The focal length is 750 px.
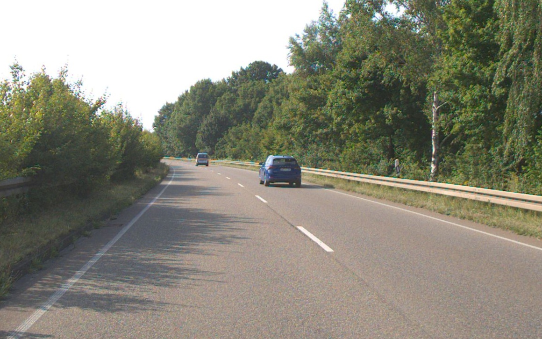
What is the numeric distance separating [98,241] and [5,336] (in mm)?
6941

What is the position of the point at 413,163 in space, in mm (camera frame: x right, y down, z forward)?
(7105, -299, 38362)

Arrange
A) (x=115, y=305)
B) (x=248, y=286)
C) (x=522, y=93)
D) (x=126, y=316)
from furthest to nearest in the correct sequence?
(x=522, y=93) → (x=248, y=286) → (x=115, y=305) → (x=126, y=316)

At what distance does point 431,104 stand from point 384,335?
29845mm

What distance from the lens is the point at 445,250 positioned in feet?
41.0

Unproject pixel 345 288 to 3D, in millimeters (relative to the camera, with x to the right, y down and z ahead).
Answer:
(859, 1312, 8876)

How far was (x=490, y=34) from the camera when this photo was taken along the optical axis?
84.0 feet

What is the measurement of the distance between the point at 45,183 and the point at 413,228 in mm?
7598

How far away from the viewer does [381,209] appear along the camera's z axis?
2152 cm

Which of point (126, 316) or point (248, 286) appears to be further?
point (248, 286)

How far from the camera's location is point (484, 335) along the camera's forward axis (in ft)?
21.8

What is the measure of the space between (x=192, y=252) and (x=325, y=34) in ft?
158

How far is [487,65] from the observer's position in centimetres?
2705

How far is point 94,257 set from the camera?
434 inches

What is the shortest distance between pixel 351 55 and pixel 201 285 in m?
31.3

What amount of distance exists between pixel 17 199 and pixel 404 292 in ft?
24.4

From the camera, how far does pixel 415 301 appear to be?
8053mm

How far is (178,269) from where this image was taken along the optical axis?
10154 millimetres

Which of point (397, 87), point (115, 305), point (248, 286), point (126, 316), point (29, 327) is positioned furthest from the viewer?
point (397, 87)

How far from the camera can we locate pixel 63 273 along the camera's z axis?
958 cm

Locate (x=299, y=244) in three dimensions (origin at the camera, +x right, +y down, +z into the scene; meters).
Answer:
(0.48, 1.22, 12.94)

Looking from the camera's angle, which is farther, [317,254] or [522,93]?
[522,93]

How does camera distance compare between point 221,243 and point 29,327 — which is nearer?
point 29,327
